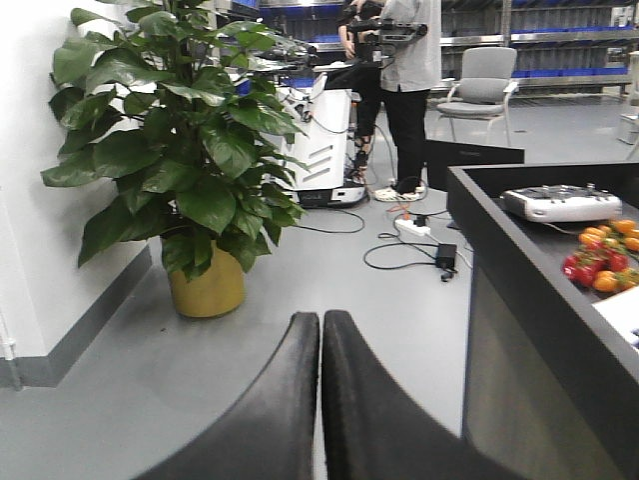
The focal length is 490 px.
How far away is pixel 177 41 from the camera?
1.559 m

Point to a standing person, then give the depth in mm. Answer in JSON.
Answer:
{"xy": [404, 60], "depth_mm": 2791}

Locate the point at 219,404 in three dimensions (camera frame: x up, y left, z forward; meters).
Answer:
(-0.540, 0.300, 1.482)

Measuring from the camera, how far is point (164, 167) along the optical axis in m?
1.551

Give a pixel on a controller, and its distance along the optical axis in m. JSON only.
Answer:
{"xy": [564, 203], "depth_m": 0.870}

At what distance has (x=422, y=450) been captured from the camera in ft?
0.212

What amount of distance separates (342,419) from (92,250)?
1792mm

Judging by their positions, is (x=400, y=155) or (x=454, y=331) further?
(x=400, y=155)

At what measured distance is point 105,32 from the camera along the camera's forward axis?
1757 millimetres

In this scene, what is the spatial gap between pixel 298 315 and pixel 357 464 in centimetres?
5.2

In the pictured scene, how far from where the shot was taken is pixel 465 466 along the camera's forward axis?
6.0 centimetres

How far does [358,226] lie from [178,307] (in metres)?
1.240

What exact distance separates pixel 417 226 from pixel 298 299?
3.193ft

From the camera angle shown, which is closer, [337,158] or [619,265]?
[619,265]

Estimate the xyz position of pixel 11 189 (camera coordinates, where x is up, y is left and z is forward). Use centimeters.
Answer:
(9.6, 86.5, 139.8)

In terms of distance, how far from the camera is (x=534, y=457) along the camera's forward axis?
0.788 metres

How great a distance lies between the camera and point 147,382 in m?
1.589

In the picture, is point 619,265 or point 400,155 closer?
point 619,265

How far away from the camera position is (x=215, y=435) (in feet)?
0.226
